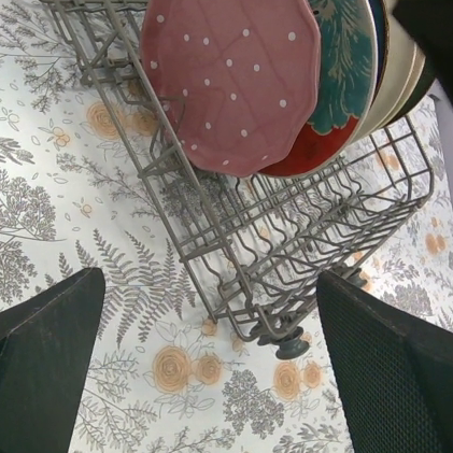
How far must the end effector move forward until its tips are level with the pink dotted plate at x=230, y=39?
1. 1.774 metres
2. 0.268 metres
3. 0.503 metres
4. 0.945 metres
2
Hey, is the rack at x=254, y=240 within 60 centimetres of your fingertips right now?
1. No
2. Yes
2
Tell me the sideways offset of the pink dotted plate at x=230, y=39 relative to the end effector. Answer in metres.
right: 0.016 metres
